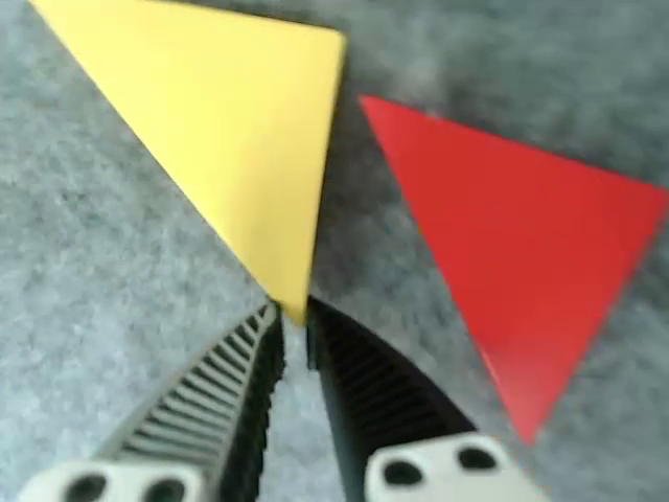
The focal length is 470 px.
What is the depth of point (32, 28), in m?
0.12
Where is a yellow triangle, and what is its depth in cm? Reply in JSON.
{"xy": [226, 94], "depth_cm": 11.1}
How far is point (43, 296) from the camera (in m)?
0.15
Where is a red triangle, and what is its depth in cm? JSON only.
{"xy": [537, 235], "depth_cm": 10.7}
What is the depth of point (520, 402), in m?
0.12
